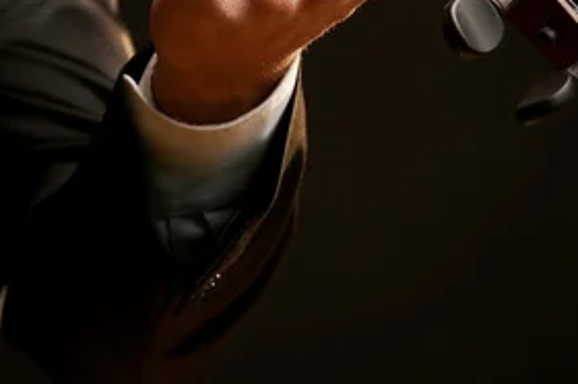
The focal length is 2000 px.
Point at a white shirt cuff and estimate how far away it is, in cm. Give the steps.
Pixel: (203, 149)
Endpoints: (149, 166), (283, 114)
Size in the image = √((283 - 149)² + (166 - 114)²) = 144 px
Real size ≈ 5.8 cm
Distance from the camera = focal length · real size / size in the image = 2000 · 5.8 / 144 = 80.6 cm
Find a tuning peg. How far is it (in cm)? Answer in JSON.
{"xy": [552, 93], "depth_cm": 69.4}
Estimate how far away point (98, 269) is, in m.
0.846
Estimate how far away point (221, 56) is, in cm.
75.9
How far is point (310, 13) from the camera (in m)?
0.739
